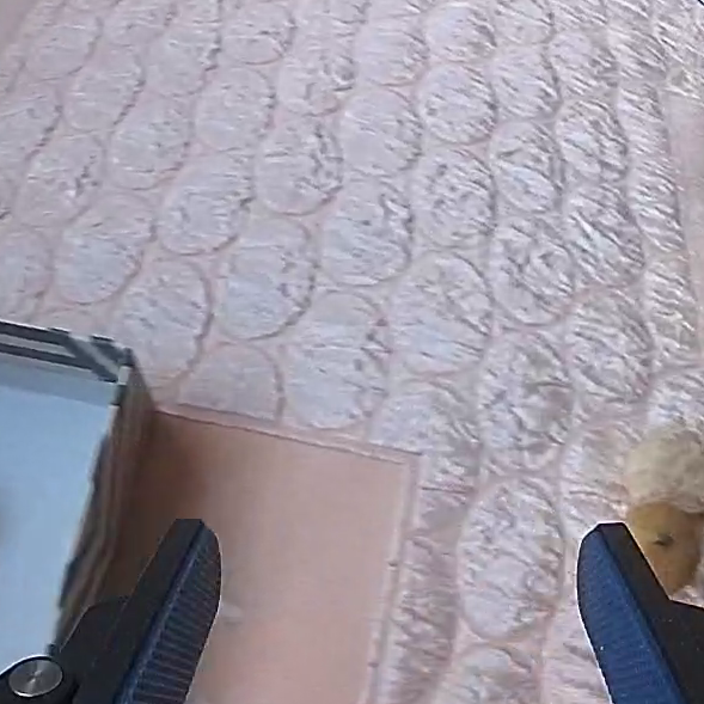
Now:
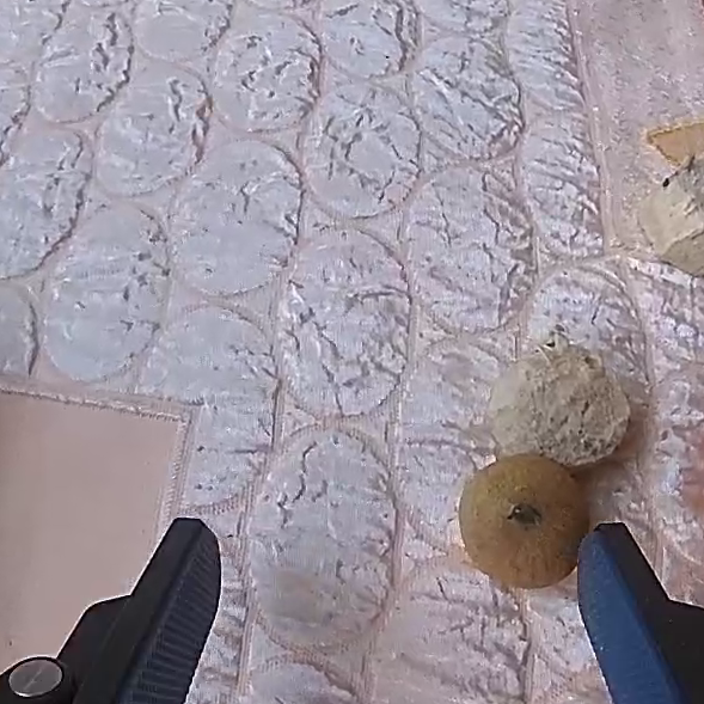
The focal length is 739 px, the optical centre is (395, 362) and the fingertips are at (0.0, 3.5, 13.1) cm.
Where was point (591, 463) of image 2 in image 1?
[698, 511]
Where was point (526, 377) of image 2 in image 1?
[659, 449]
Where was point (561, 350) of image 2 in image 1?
[680, 433]
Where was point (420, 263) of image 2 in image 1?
[576, 363]
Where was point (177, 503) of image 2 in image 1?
[407, 527]
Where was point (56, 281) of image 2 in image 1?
[296, 347]
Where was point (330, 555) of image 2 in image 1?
[518, 570]
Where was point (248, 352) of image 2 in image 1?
[455, 418]
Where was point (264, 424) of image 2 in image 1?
[469, 473]
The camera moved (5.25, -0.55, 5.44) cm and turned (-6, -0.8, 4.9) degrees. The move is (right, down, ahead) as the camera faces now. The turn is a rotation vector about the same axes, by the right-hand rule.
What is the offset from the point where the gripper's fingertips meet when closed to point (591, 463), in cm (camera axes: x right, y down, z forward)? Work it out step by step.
Same point in image 1: (698, 511)
Lens distortion: too large to triangulate
Depth by eye ≈ 14.1 cm
Right of the camera ≈ 3.9 cm
Down from the camera ≈ 2.0 cm
From the fingertips = (right, down, depth) - fingertips = (3.9, 2.0, 14.1) - (0.0, 3.5, 13.1) = (3.9, -1.5, 1.0) cm
Between the fingers? maybe
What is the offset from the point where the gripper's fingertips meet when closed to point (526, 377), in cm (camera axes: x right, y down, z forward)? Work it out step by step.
Same point in image 1: (659, 449)
Lens distortion: too large to triangulate
Depth by eye ≈ 14.4 cm
Right of the camera = (x - centre x) * depth / focal length = (526 - 395) * 14.4 / 739 = 2.6 cm
Down from the camera = (y - centre y) * depth / focal length = (377 - 362) * 14.4 / 739 = 0.3 cm
From the fingertips = (right, down, depth) - fingertips = (2.6, 0.3, 14.4) - (0.0, 3.5, 13.1) = (2.6, -3.2, 1.3) cm
Between the fingers? no
